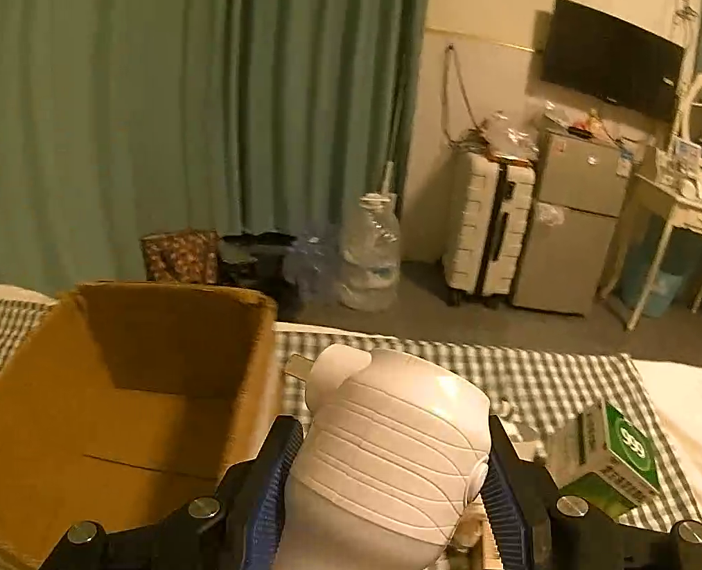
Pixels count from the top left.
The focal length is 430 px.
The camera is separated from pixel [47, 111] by 83.1 centimetres.
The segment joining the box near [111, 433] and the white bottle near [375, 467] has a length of 42.8 centimetres.
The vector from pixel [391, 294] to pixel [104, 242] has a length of 111.2 centimetres.
